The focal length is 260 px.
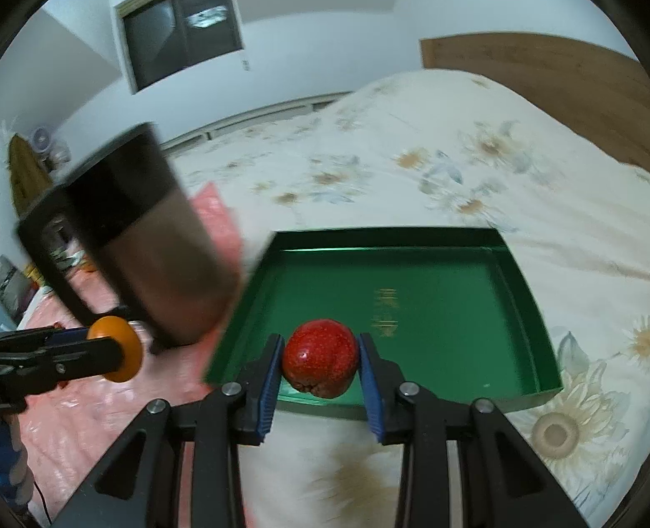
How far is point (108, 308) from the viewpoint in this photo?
31.4 cm

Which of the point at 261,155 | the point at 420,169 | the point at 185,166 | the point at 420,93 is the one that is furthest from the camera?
the point at 185,166

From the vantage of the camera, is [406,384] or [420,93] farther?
[420,93]

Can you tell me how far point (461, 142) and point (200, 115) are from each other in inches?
72.73

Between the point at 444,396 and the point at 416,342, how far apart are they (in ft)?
0.193

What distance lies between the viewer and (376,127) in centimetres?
63.3

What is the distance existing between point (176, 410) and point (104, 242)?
7.64 inches

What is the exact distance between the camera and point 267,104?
5.287ft

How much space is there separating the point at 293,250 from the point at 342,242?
68 mm

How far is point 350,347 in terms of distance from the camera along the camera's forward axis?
3.92 inches

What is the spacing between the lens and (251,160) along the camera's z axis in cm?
74.3

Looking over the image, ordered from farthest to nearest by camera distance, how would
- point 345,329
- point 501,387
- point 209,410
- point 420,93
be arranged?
point 420,93 → point 501,387 → point 345,329 → point 209,410

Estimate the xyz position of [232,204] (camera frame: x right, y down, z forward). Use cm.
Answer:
(-19.5, -12.6, 50.7)

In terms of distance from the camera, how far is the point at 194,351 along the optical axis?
0.246m

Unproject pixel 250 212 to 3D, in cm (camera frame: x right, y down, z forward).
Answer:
(-13.8, -9.8, 45.9)

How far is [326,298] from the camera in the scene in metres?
0.277

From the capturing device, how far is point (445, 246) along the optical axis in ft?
1.002

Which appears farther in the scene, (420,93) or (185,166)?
(185,166)

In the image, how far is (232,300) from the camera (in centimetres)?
30.0

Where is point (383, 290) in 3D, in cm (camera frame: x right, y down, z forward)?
(6.4, 2.8, 27.3)

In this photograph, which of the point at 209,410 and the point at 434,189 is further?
the point at 434,189

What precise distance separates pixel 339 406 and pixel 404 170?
47.1 centimetres

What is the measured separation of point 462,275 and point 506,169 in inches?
12.08
